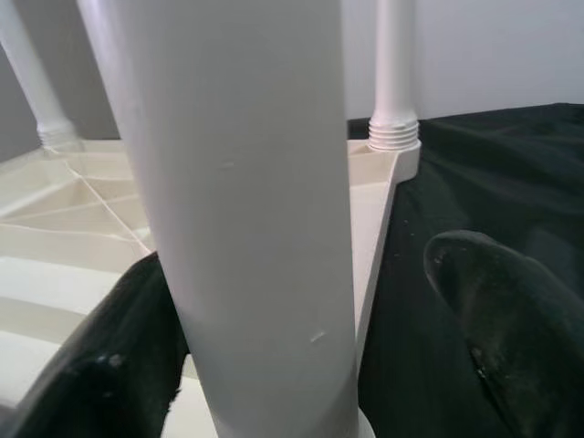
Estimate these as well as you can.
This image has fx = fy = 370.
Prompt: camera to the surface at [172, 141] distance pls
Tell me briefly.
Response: Close to 5.6 cm.

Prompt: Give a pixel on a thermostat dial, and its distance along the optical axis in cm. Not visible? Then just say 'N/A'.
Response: N/A

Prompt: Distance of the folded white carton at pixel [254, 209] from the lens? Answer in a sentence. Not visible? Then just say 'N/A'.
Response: N/A

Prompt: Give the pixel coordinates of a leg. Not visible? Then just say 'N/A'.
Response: [246, 210]

